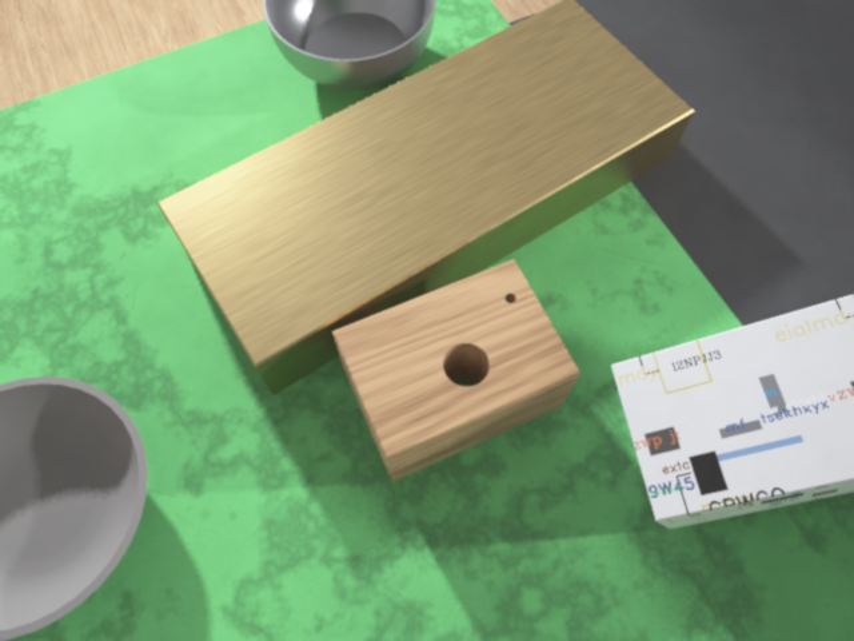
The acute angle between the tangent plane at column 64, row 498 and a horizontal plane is 0 deg.
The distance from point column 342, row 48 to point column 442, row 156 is 10.8 cm.
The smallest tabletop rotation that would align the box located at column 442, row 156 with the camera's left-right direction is 34 deg.
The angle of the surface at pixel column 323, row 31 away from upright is 89 deg.
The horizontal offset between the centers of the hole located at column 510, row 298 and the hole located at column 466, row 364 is 3.2 cm.
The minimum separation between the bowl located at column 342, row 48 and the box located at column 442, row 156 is 1.3 cm.
